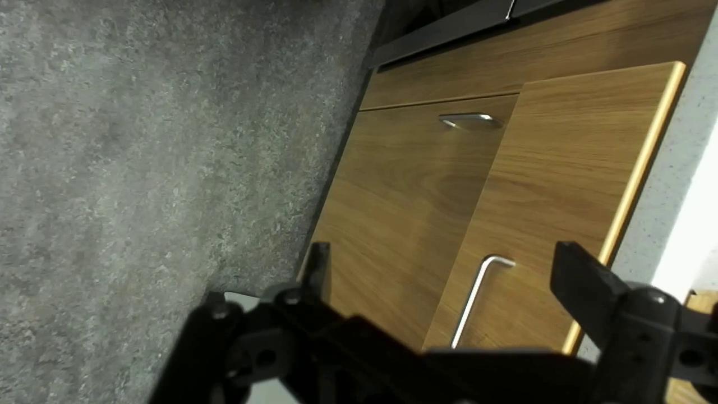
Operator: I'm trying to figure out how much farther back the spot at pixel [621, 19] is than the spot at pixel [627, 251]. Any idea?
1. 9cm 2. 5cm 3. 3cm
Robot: 1.
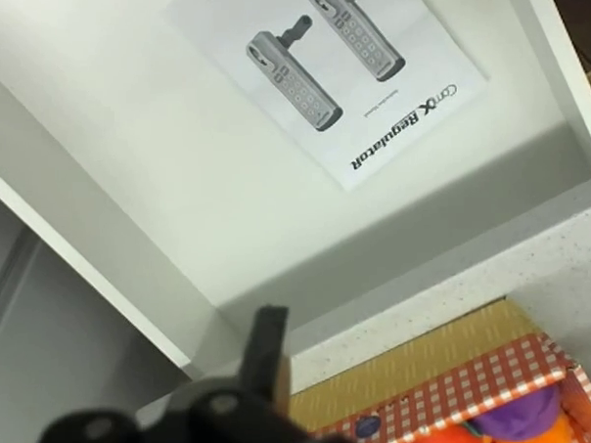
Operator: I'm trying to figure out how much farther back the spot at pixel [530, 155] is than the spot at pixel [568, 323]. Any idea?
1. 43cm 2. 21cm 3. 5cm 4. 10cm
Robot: 4.
